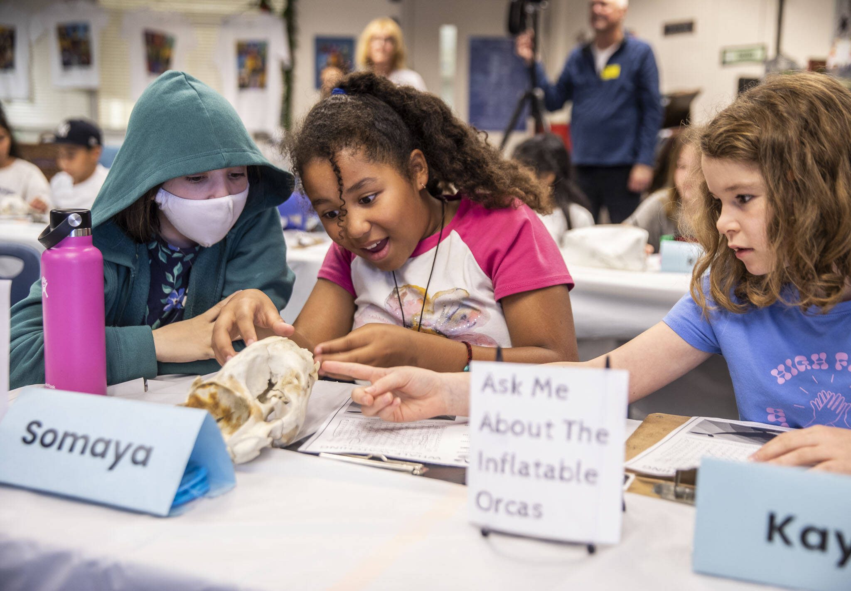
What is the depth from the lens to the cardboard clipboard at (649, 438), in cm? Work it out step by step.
Edges: (662, 413), (641, 495)
Actual size parallel to the image plane ≈ 10.5 cm
Size in the image = sqrt((662 - 641)^2 + (495 - 413)^2) = 85 px
Focal length ≈ 660 px
Depth = focal length * actual size / size in the image = 660 * 10.5 / 85 = 81.5 cm
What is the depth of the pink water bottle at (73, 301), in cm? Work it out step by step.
Edges: (69, 209), (75, 391)
Actual size parallel to the image plane ≈ 22.8 cm
Size in the image = sqrt((75 - 69)^2 + (391 - 209)^2) = 182 px
Depth = focal length * actual size / size in the image = 660 * 22.8 / 182 = 82.7 cm
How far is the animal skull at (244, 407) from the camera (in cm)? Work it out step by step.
Edges: (219, 427), (318, 364)
Actual size parallel to the image plane ≈ 13.7 cm
Size in the image = sqrt((318 - 219)^2 + (427 - 364)^2) = 117 px
Depth = focal length * actual size / size in the image = 660 * 13.7 / 117 = 77.3 cm
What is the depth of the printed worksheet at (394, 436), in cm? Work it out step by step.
Edges: (299, 447), (468, 463)
Actual size parallel to the image plane ≈ 20.8 cm
Size in the image = sqrt((468 - 299)^2 + (463 - 447)^2) = 170 px
Depth = focal length * actual size / size in the image = 660 * 20.8 / 170 = 80.8 cm
